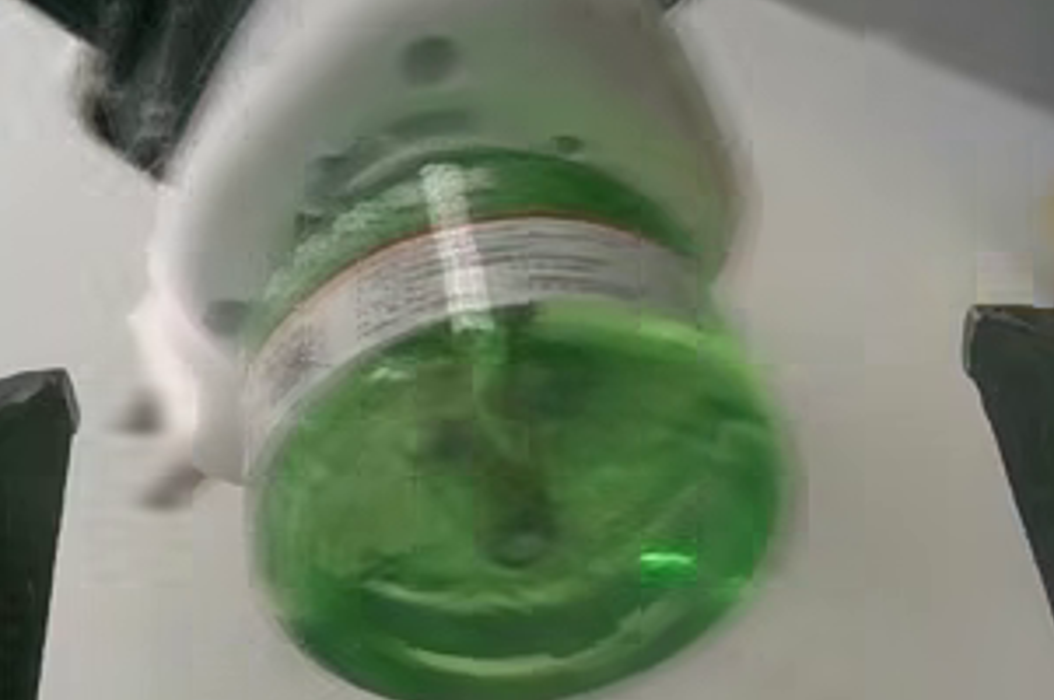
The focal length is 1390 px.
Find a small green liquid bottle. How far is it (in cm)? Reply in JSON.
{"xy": [512, 449], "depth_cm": 11.6}
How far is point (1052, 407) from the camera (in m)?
0.09
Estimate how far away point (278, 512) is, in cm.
11.6
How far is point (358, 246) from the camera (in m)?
0.12
